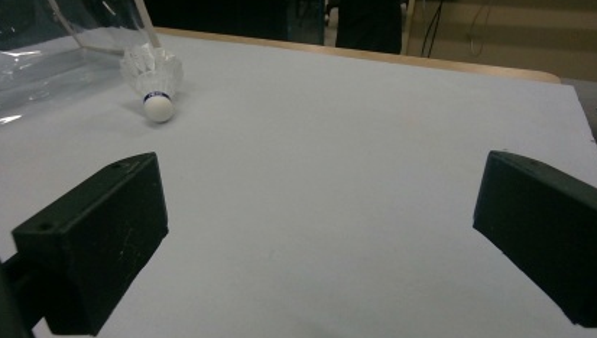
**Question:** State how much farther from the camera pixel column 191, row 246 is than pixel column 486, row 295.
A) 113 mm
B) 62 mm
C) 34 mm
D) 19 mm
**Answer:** C)

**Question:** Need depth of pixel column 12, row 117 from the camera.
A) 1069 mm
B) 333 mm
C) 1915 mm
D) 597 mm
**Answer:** B)

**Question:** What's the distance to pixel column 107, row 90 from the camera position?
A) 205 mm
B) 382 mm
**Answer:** B)

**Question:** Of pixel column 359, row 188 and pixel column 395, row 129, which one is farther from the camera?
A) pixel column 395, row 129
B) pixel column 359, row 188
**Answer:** A)

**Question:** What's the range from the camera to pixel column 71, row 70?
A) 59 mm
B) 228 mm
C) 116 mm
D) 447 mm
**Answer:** D)

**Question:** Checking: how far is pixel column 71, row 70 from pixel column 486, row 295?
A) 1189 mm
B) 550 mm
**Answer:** B)

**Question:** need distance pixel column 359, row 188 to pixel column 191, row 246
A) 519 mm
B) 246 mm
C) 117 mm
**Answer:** C)

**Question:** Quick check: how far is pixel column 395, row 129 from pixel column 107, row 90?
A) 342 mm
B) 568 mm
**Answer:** A)

